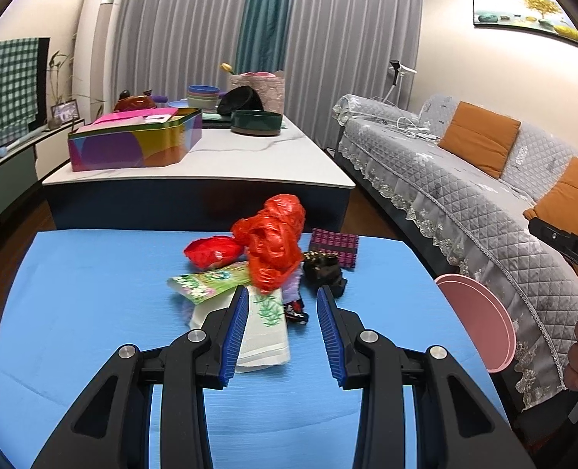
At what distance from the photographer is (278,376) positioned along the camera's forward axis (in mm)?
204

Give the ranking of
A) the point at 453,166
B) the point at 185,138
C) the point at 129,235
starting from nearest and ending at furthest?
the point at 129,235 < the point at 185,138 < the point at 453,166

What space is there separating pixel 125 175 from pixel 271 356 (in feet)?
1.09

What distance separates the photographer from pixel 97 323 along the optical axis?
7.73 inches

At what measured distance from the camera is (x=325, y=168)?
421 mm

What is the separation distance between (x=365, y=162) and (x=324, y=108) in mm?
1002

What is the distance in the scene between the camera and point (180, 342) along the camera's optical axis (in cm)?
7.0

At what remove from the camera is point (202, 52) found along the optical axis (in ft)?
4.83

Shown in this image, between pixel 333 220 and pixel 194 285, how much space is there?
0.870ft

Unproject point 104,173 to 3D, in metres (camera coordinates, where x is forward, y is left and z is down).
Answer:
(0.295, 0.303, -0.099)

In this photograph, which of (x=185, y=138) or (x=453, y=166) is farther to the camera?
(x=453, y=166)

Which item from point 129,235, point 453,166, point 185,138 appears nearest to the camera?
point 129,235

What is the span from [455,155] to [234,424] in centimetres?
158.6

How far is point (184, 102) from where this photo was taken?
0.73 metres

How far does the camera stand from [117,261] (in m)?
0.28

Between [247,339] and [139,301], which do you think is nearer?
[247,339]

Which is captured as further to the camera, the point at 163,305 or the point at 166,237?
the point at 166,237

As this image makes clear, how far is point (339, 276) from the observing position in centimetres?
29.3

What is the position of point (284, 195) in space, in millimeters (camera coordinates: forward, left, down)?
(266, 5, -44)

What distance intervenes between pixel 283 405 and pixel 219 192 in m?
0.29

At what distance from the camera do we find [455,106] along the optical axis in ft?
3.99

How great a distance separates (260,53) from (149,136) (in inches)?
72.92

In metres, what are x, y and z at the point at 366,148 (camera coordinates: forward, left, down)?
(1.267, -0.451, -0.500)
